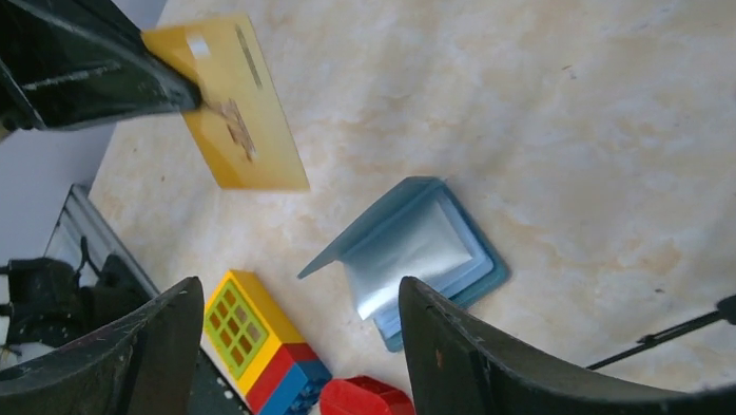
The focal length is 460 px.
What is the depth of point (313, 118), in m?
0.43
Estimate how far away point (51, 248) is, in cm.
77.4
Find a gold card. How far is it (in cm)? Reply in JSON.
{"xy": [209, 48], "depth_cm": 18.0}
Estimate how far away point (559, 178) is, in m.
0.29
